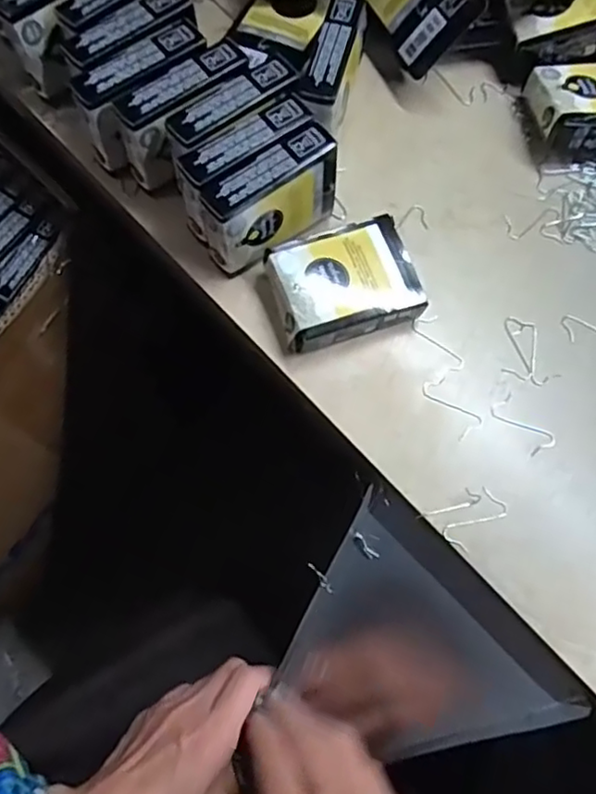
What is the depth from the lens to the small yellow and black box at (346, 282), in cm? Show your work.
Edges: (276, 306), (412, 264)
True size across the line of sight ≈ 7.7 cm
Apparent size = √((412 - 276)² + (306 - 264)²) = 142 px
Focal length ≈ 620 px
Distance from the camera = focal length · true size / apparent size = 620 · 7.7 / 142 = 33.6 cm
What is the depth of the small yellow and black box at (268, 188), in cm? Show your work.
Edges: (204, 240), (337, 157)
True size across the line of sight ≈ 8.1 cm
Apparent size = √((337 - 204)² + (240 - 157)²) = 157 px
Distance from the camera = focal length · true size / apparent size = 620 · 8.1 / 157 = 32.0 cm
